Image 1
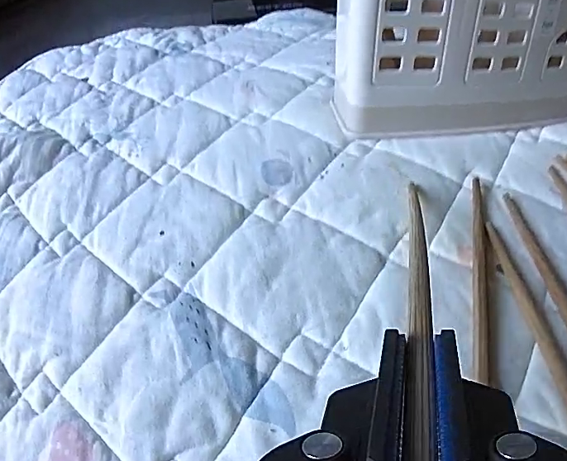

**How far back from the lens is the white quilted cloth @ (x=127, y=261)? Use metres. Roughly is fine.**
0.26 m

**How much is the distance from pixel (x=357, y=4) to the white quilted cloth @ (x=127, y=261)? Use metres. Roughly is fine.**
0.19 m

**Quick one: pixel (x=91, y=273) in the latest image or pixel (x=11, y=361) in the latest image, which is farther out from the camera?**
pixel (x=91, y=273) in the latest image

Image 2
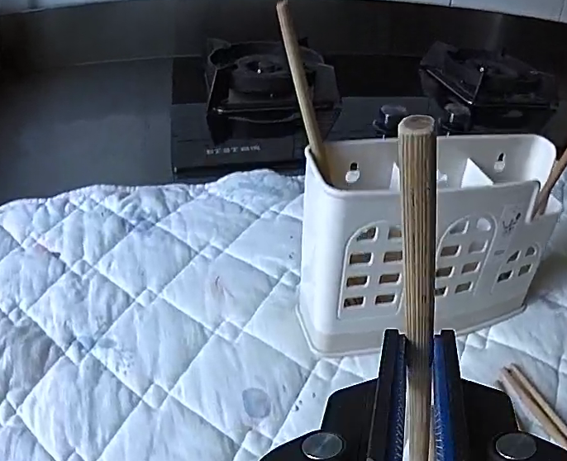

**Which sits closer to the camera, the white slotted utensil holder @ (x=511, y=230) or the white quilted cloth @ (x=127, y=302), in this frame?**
the white slotted utensil holder

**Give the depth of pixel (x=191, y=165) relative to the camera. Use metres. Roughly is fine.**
0.62 m

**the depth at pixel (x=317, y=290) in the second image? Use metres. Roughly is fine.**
0.34 m

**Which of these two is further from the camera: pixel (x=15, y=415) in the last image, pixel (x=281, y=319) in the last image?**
pixel (x=281, y=319) in the last image

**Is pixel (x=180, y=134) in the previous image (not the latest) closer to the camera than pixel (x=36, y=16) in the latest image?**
yes

